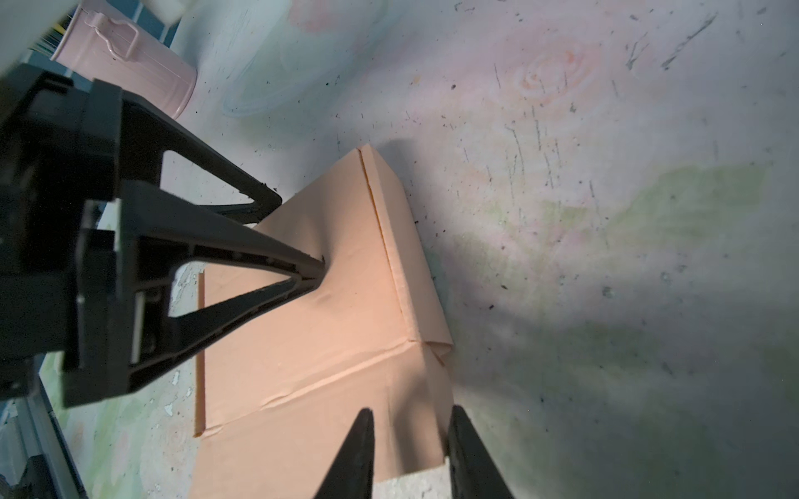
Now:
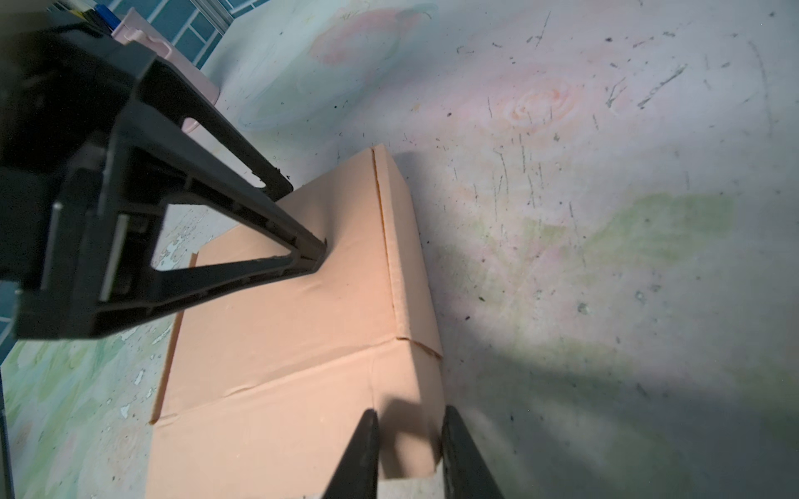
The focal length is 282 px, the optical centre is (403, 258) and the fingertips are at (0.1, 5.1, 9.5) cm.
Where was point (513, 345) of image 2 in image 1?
[539, 331]
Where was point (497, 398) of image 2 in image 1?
[526, 382]
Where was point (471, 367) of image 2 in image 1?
[499, 354]
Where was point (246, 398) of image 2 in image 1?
[281, 405]
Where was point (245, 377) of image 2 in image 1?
[277, 387]
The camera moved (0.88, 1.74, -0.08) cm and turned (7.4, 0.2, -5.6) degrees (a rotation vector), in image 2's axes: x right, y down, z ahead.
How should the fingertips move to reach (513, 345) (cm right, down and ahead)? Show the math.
Match in image 1: (539, 331)
Lens distortion: small
Without the rotation = (539, 331) rotated by (-7.4, -0.2, 5.6) degrees = (534, 385)
Shift in y = 385 - 345 = 40 px
Pixels from centre = 385 - 258 = 127 px
Depth = (focal length * move down - pixels from centre * move ahead) / shift = (282 * 1.74 - 127 * (-0.08)) / 40 = (490.68 - (-10.16)) / 40 = 500.84 / 40 = 12.5 cm
Right of the camera ≈ 4.9 cm
Down from the camera ≈ 3.6 cm
Offset = (right, down, depth) - fingertips = (4.9, 3.6, 12.5) - (0.1, 5.1, 9.5) = (4.8, -1.5, 3.0) cm
If I closed now, would that point be between the fingertips? no
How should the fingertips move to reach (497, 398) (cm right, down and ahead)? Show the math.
Match in image 1: (526, 382)
Lens distortion: small
Without the rotation = (526, 382) rotated by (-7.4, -0.2, 5.6) degrees = (518, 441)
Shift in y = 441 - 398 = 43 px
Pixels from centre = 441 - 258 = 183 px
Depth = (focal length * move down - pixels from centre * move ahead) / shift = (282 * 1.74 - 183 * (-0.08)) / 43 = (490.68 - (-14.64)) / 43 = 505.32 / 43 = 11.8 cm
Right of the camera ≈ 3.9 cm
Down from the camera ≈ 5.5 cm
Offset = (right, down, depth) - fingertips = (3.9, 5.5, 11.8) - (0.1, 5.1, 9.5) = (3.8, 0.4, 2.3) cm
If I closed now, would that point be between the fingertips? no
